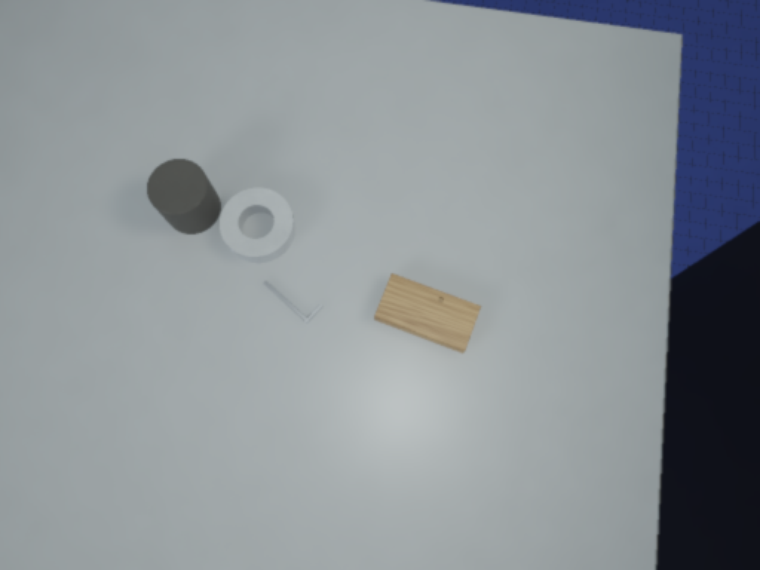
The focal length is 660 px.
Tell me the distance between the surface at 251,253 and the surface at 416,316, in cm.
~15.4 cm
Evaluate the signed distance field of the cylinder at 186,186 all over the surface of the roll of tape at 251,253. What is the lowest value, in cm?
~0.7 cm
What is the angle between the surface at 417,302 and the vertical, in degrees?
~90°
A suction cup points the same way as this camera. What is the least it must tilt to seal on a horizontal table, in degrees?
~15°
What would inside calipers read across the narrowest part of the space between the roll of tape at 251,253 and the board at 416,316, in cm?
~9.5 cm
